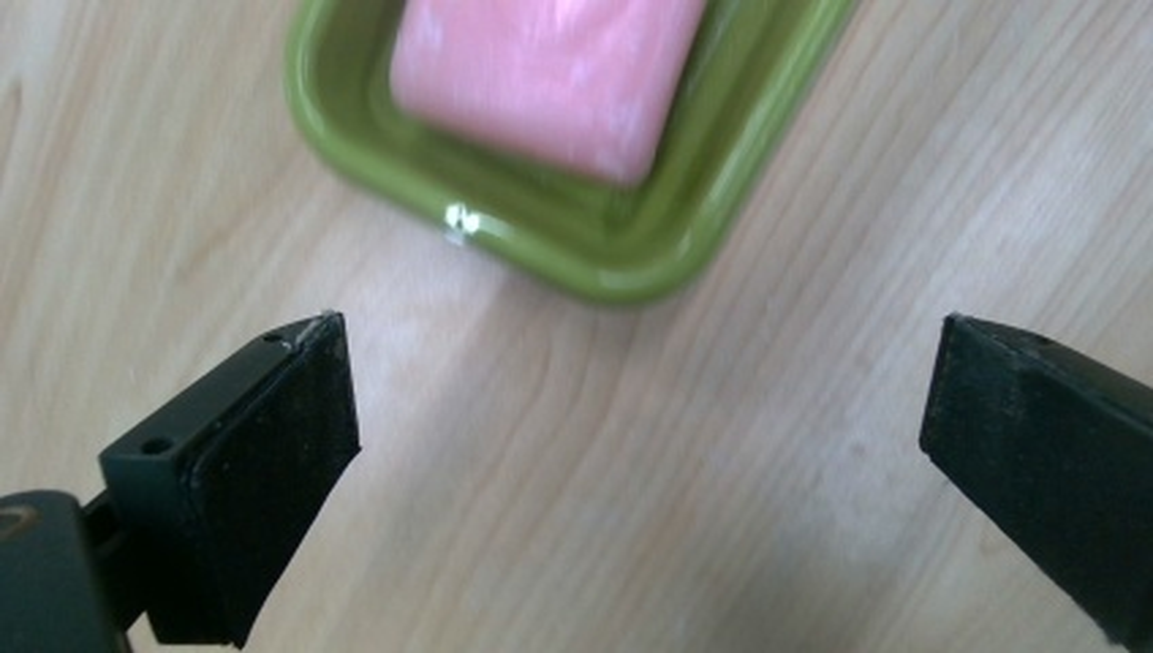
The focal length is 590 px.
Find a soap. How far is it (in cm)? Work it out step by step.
Position in the image: (545, 69)
Edge pixels: (392, 92), (673, 92)
Apparent size = 673 − 392 = 281 px
Physical size ≈ 5.3 cm
Depth = focal length × physical size / apparent size = 590 × 5.3 / 281 = 11.1 cm
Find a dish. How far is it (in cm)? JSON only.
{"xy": [613, 257], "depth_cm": 11.8}
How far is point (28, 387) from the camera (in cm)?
16.8
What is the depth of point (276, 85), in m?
0.152
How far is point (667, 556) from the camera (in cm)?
16.4
